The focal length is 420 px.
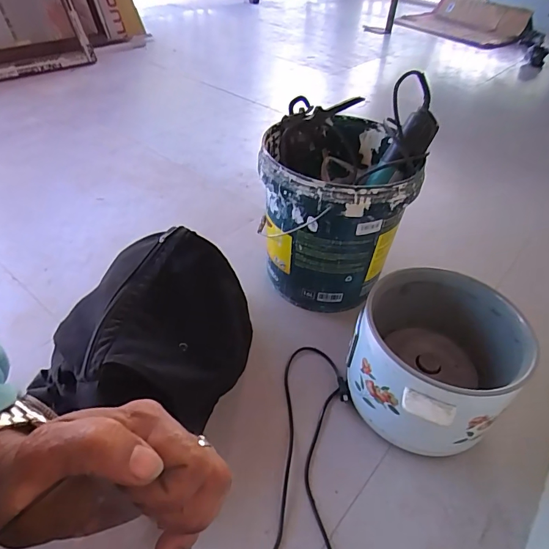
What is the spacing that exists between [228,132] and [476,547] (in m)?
1.323

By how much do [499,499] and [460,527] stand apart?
7.9 centimetres

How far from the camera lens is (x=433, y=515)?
602 millimetres

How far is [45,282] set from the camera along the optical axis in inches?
36.15

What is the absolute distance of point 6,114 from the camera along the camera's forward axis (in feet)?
5.152

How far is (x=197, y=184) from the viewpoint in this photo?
1.203 metres

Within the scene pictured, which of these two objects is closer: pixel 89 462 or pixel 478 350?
pixel 89 462

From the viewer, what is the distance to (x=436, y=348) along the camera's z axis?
2.303 feet

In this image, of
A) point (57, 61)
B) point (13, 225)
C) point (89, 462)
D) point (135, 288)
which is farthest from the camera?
point (57, 61)

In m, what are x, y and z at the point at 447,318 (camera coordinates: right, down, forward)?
(0.291, 0.073, 0.701)

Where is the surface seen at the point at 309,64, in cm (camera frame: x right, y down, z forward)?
(17.0, -103.4, 205.7)

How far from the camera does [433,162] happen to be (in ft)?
4.265

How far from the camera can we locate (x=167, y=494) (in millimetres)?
213

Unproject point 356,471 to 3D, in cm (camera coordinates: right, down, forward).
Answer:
(12.6, 30.1, 64.0)

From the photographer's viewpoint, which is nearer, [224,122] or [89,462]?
[89,462]

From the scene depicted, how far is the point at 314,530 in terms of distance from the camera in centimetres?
58.6

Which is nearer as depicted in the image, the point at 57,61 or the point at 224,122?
the point at 224,122

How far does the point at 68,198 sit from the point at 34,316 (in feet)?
1.552

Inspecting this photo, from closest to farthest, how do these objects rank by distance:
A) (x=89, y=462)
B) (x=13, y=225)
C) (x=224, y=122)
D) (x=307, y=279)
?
(x=89, y=462)
(x=307, y=279)
(x=13, y=225)
(x=224, y=122)

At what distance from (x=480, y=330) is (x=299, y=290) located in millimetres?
339

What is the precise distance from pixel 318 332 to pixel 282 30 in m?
2.271

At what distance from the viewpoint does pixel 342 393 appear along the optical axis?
72.0 centimetres

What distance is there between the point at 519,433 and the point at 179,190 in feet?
3.175
